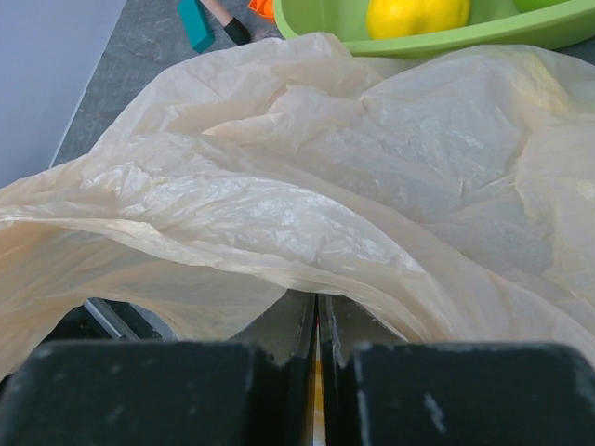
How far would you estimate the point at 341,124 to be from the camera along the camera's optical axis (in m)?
0.220

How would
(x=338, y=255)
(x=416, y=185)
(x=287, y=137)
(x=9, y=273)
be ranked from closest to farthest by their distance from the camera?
(x=338, y=255), (x=9, y=273), (x=287, y=137), (x=416, y=185)

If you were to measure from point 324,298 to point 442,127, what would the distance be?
168 mm

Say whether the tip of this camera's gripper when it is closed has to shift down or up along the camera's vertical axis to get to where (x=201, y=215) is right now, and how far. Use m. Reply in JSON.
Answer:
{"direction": "up", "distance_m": 0.020}

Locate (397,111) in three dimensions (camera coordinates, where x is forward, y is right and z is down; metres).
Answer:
(0.234, 0.059, -0.066)

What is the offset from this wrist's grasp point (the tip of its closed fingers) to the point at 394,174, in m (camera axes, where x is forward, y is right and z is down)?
(0.070, 0.046, -0.045)

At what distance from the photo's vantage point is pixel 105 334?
47.9cm

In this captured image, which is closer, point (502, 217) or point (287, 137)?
point (287, 137)

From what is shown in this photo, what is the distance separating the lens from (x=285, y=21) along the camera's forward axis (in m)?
0.312

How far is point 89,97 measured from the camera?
0.583m

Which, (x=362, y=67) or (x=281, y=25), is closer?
(x=362, y=67)

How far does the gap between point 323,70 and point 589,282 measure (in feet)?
0.627

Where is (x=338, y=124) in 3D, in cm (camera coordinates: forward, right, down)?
(21.8, 2.3, -5.4)

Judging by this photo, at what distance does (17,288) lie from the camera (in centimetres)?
16.0

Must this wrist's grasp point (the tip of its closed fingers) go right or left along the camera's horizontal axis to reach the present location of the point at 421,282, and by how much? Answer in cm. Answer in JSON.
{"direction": "right", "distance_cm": 3.2}

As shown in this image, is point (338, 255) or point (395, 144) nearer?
point (338, 255)

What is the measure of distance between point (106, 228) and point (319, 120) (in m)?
0.119

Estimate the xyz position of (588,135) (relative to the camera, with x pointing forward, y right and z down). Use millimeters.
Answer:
(219, 167, -51)

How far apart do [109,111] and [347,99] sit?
1.428 feet

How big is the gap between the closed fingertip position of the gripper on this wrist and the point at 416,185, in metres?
0.102

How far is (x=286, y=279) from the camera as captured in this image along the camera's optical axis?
12.0cm

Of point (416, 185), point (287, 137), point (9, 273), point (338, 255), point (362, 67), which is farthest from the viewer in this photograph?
point (362, 67)

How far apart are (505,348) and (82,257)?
0.546 feet

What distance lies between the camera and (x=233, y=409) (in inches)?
1.21

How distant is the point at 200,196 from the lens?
13.9 cm

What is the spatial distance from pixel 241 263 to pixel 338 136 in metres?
0.114

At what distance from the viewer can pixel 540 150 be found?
0.747 ft
